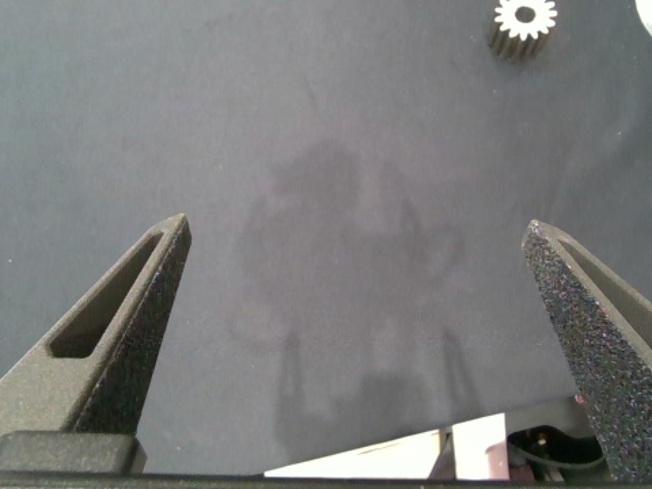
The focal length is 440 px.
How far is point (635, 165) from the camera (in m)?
0.304
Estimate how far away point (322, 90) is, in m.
0.345
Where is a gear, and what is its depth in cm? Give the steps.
Location: (524, 22)
Edges: (492, 29), (549, 29)
Span in pixels = 549 - 492 = 57 px
True span ≈ 3.8 cm
Depth = focal length * true span / span in pixels = 440 * 3.8 / 57 = 29.3 cm
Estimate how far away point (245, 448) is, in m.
0.289
